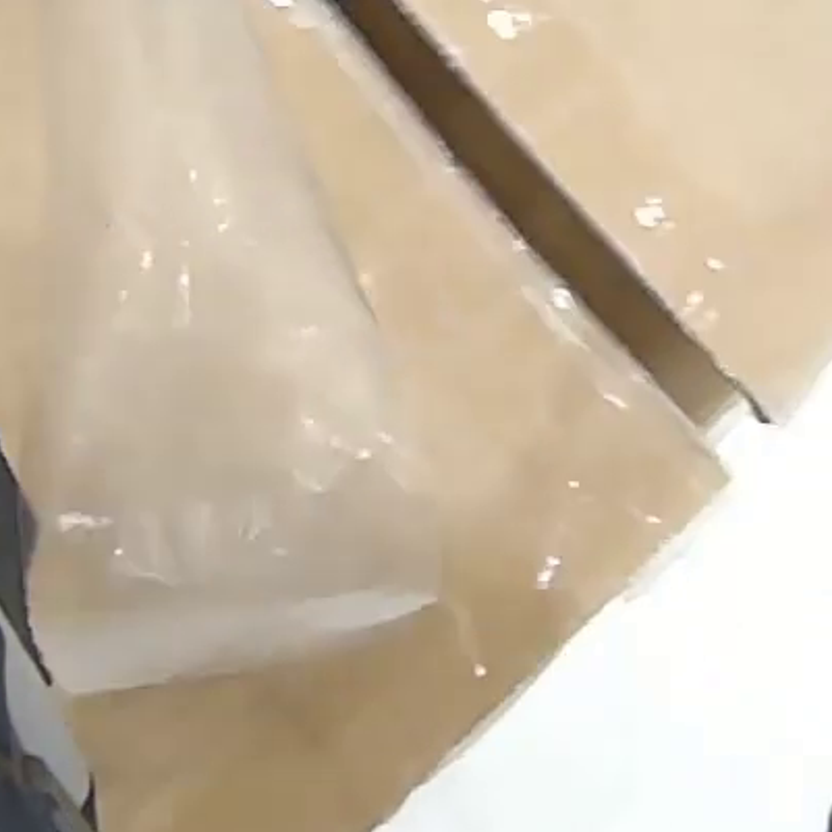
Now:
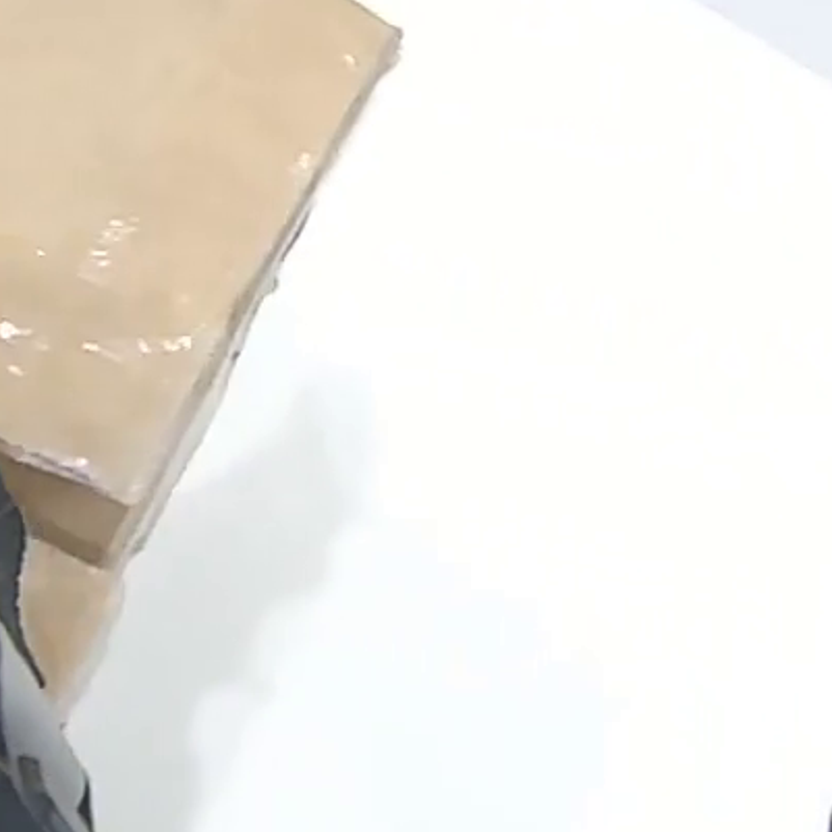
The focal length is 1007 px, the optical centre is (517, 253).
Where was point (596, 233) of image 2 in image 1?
out of view
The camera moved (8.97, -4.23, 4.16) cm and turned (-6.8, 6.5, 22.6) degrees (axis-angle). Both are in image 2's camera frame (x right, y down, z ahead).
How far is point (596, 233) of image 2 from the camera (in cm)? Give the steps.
In image 1: out of view, so can't triangulate
Depth by eye ≈ 41.7 cm
